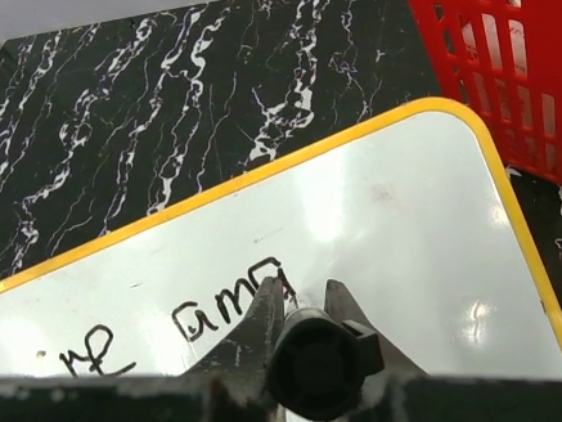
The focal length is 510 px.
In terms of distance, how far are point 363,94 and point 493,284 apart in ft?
0.995

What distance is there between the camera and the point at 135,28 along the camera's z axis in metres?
0.680

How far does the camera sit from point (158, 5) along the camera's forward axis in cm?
67.7

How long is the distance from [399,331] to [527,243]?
0.214ft

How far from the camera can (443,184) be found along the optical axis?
20.9 centimetres

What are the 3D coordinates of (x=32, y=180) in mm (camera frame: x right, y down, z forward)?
(-282, -34, 595)

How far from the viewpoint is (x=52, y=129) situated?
63.2cm

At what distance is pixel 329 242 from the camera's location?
0.725 ft

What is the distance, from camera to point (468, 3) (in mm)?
257

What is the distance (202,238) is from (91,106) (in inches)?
18.06

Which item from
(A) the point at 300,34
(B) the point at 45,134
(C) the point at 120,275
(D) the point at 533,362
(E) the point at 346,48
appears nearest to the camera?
(D) the point at 533,362

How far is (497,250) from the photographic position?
20.4 centimetres

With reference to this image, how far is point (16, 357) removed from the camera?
25.9cm

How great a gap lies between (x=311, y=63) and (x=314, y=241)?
34.1 cm

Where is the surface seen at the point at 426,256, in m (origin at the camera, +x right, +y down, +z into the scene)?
(0.062, 0.020, 0.211)

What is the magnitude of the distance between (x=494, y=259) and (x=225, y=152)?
1.112 feet

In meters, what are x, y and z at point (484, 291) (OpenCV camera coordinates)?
(0.086, 0.034, 0.205)

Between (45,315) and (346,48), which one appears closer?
(45,315)

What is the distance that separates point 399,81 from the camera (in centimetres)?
46.5

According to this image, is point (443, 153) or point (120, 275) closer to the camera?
point (443, 153)

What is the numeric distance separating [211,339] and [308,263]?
0.192ft

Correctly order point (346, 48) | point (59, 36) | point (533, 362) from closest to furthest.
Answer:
point (533, 362) < point (346, 48) < point (59, 36)

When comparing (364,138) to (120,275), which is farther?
(120,275)
